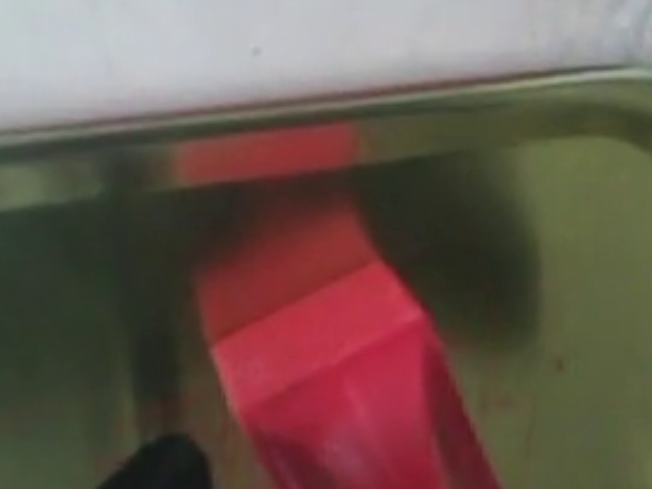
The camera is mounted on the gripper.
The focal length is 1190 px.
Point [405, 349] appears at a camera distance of one hundred twenty-two millimetres.
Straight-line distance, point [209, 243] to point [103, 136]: seventeen millimetres.
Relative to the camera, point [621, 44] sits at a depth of one hundred thirty-five millimetres.
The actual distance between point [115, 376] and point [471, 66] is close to fifty-two millimetres.
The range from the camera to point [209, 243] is one hundred thirty millimetres.
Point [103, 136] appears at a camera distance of one hundred twenty-two millimetres.
